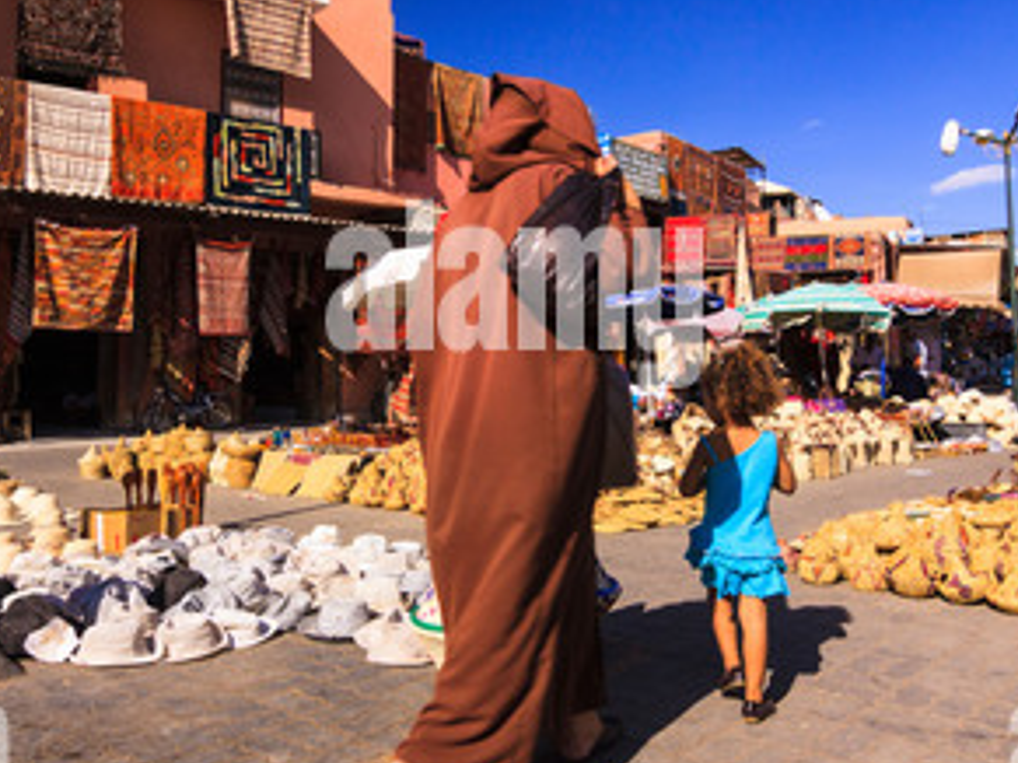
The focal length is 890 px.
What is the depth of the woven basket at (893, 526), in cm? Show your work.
Edges: (892, 504), (892, 553)
Real size ≈ 30.8 cm
Size in the image = 553 − 504 = 49 px
Distance from the camera = focal length × real size ÷ size in the image = 890 × 30.8 ÷ 49 = 559.4 cm
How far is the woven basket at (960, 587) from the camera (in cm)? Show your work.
Edges: (934, 583), (993, 583)
Real size ≈ 32.1 cm
Size in the image = 993 − 934 = 59 px
Distance from the camera = focal length × real size ÷ size in the image = 890 × 32.1 ÷ 59 = 484.2 cm
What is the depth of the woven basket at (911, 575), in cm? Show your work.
Edges: (886, 578), (933, 578)
Real size ≈ 26.5 cm
Size in the image = 933 − 886 = 47 px
Distance from the camera = focal length × real size ÷ size in the image = 890 × 26.5 ÷ 47 = 501.8 cm
